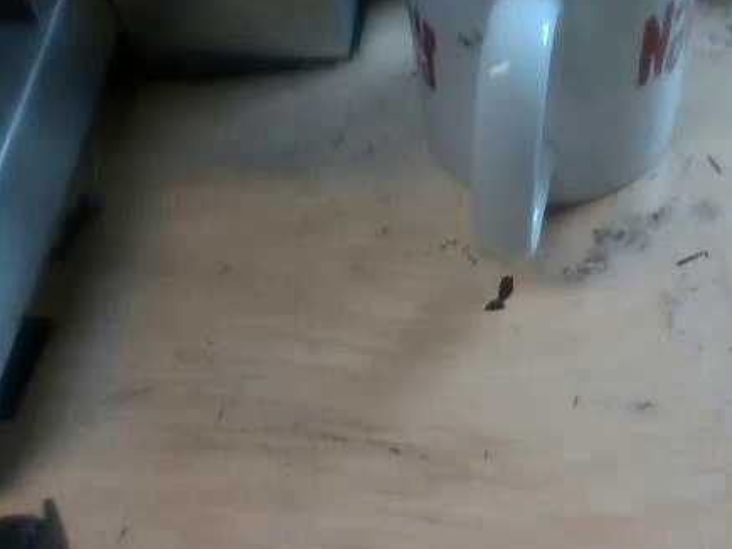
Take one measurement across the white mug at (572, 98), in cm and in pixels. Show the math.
Actual size ≈ 7.5 cm
Edges: (424, 98), (678, 98)
Apparent size = 678 − 424 = 254 px
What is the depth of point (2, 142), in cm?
28.3
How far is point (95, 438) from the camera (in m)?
0.291
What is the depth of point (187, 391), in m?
0.296
